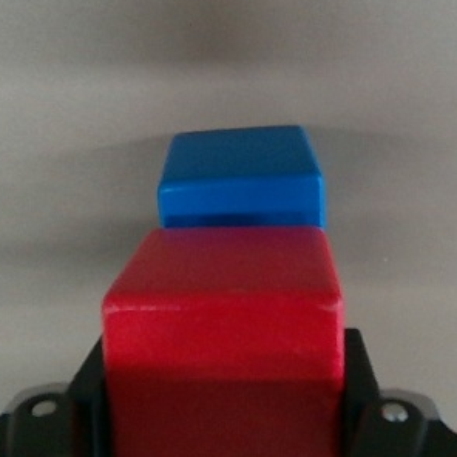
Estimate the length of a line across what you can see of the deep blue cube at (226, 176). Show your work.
Physical span ≈ 4.9 cm
Endpoints: (161, 176), (321, 176)
Span in the image = 321 − 161 = 160 px
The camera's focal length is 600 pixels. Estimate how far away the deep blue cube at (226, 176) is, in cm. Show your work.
Depth = focal length × physical span / span in the image = 600 × 4.9 / 160 = 18.4 cm
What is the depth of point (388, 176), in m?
0.23
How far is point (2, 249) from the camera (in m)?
0.23
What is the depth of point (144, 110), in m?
0.21
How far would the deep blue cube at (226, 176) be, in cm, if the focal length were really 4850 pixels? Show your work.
Depth = focal length × physical span / span in the image = 4850 × 4.9 / 160 = 148.5 cm
